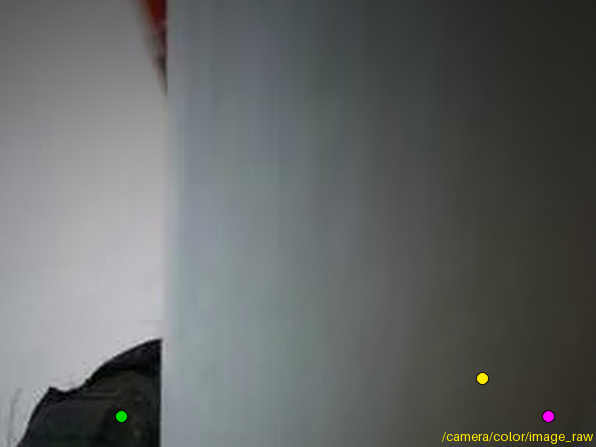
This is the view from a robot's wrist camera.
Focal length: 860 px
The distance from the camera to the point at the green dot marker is 3 inches.
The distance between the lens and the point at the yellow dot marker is 2 inches.
